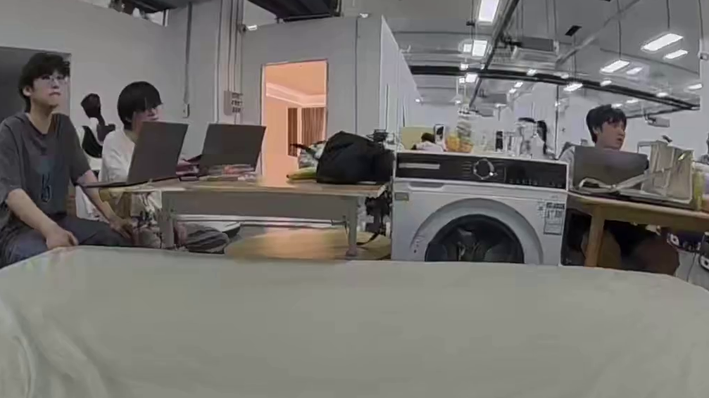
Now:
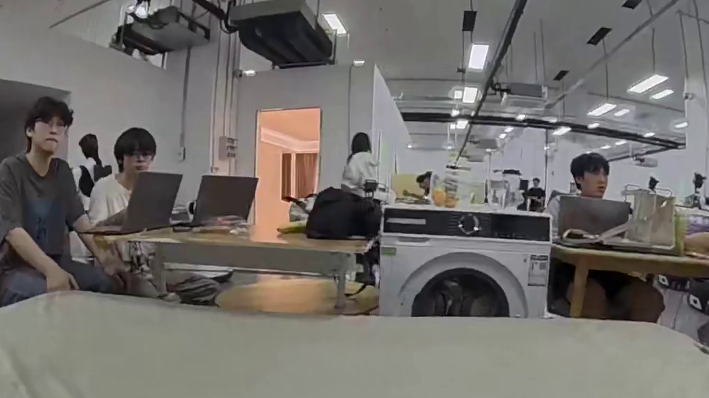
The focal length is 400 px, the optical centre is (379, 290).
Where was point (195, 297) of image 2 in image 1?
[203, 248]
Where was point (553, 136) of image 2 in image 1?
[564, 92]
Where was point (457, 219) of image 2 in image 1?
[472, 164]
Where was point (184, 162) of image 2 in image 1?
[188, 118]
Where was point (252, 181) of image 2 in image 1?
[259, 130]
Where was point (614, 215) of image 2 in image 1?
[630, 166]
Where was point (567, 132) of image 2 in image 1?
[578, 88]
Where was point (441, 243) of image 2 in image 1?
[455, 189]
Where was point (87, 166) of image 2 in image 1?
[90, 126]
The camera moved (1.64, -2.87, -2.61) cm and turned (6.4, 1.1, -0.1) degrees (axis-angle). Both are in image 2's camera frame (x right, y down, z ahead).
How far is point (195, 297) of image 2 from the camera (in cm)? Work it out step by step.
Match in image 1: (203, 248)
Lens distortion: too large to triangulate
Depth by eye ≈ 197.7 cm
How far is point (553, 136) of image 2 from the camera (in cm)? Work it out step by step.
Match in image 1: (564, 92)
Lens distortion: too large to triangulate
Depth by eye ≈ 698.7 cm
